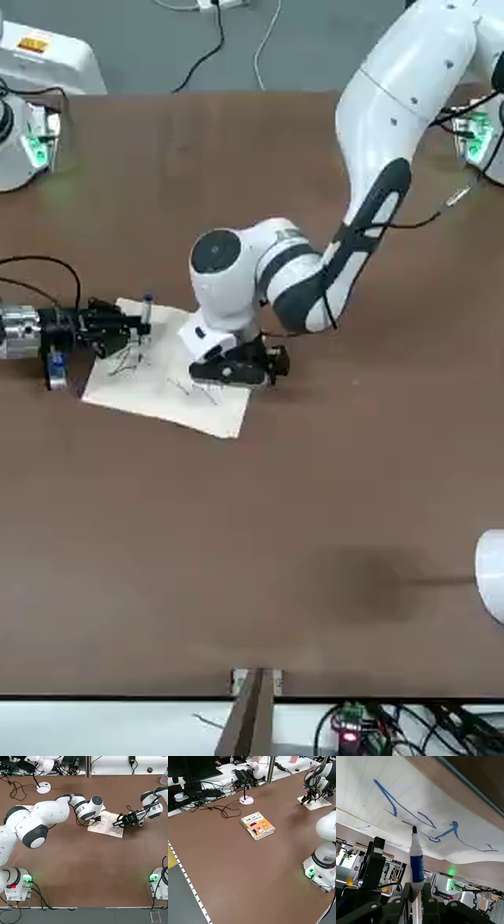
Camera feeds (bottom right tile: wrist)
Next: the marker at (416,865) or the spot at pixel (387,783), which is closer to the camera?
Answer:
The spot at pixel (387,783)
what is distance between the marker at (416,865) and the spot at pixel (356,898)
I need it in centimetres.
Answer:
17.7 centimetres
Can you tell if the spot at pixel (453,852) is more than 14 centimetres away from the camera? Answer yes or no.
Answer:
Yes
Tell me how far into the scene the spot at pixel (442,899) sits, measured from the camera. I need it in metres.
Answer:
0.122 metres
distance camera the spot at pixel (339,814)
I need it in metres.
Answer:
0.177 metres
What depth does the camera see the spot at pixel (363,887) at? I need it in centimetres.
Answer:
23.7 centimetres
